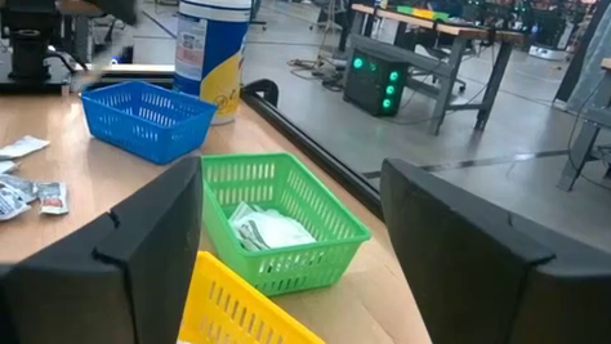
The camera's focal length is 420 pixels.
What three-part shift, in the hand's frame, reaches the yellow bin seen at (230, 313) (centimeters)?
Answer:
Left: 2 cm, down: 16 cm, forward: 11 cm
In the left-right direction, how far is the blue bin seen at (150, 132) from the fingers (centimeters)?
Answer:
Left: 13 cm
Move the jaws to point at the white packet seen at (53, 193): how far each way (centimeters)?
Answer:
Left: 21 cm, down: 17 cm
Moving forward 40 cm along where it's aimed, does the hand stay short of the white packet seen at (53, 193)? True or false?
Answer:
False
